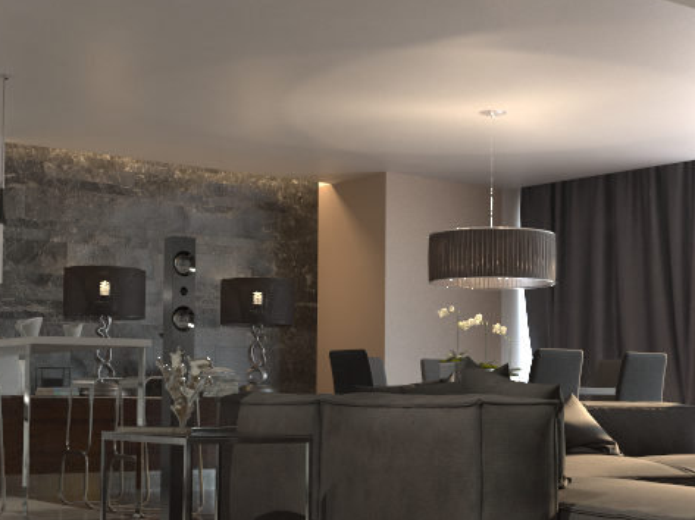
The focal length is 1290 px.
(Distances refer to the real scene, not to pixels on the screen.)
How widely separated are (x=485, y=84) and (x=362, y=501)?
13.3 ft

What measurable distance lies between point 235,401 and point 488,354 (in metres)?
6.04

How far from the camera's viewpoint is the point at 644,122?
845 cm

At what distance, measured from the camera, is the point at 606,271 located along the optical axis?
10561mm

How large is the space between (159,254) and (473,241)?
3.33 m

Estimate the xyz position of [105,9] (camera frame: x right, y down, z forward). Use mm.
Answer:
(-1135, -1174, 6203)

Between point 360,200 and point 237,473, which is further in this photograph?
point 360,200

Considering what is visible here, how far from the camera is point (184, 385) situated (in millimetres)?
4309

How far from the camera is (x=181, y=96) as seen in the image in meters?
7.92

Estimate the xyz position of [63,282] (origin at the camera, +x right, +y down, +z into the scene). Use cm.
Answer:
(-206, 17, 950)

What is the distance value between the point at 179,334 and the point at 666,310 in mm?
6232

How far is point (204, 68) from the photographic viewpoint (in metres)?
7.25

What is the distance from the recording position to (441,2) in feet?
19.7

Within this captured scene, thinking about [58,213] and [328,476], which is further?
[58,213]

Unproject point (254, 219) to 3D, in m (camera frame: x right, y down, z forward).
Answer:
(-0.76, -0.33, 10.77)

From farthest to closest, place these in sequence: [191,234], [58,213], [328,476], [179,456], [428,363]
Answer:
[191,234] → [58,213] → [428,363] → [179,456] → [328,476]

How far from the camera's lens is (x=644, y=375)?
7.48 m

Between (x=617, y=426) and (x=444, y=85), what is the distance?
2542 mm

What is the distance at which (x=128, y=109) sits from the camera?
8.30 m

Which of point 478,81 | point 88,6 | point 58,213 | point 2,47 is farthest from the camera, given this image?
point 58,213

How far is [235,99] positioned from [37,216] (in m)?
2.45

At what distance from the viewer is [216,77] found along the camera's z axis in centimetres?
744

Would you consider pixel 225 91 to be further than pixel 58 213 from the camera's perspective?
No
